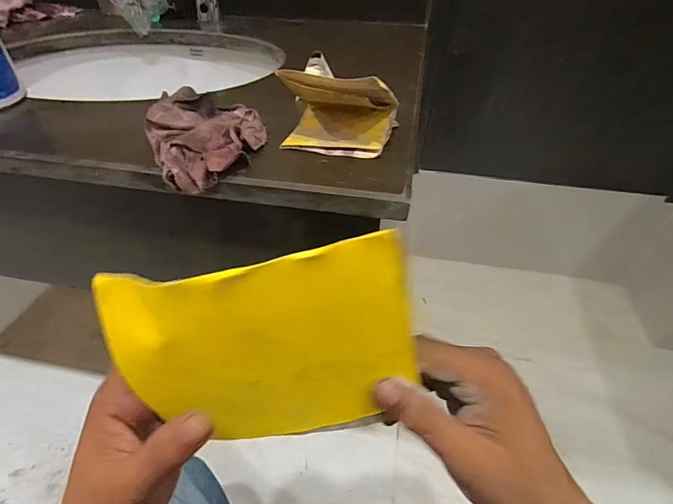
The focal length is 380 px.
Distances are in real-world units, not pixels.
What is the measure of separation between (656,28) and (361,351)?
4.275ft

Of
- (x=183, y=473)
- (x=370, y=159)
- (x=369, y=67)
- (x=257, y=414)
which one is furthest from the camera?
(x=369, y=67)

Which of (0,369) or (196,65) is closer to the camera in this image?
(196,65)

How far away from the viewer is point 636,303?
1.191 metres

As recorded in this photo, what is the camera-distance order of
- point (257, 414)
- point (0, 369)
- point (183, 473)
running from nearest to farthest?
point (257, 414) < point (183, 473) < point (0, 369)

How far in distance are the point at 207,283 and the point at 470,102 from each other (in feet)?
3.590

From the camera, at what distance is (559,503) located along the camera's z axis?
0.204m

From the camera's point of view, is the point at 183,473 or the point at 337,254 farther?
the point at 183,473

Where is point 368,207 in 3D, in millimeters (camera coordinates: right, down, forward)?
(24, -33, 281)

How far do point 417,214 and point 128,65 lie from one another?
105.4 centimetres

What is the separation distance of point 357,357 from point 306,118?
0.251m

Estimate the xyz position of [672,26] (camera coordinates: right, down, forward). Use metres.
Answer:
(0.847, -0.569, 0.951)

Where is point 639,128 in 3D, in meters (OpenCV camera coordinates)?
(0.882, -0.360, 1.099)

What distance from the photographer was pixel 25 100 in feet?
1.338

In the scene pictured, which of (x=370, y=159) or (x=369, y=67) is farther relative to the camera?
(x=369, y=67)

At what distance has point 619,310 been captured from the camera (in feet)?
4.102

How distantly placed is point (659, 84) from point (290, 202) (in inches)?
48.59

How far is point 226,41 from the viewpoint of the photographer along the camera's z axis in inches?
25.23

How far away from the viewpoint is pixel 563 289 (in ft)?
3.994

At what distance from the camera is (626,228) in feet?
3.876

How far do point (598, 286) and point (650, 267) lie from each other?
0.652ft

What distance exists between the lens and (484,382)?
202 millimetres

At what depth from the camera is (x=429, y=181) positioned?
137.9 cm
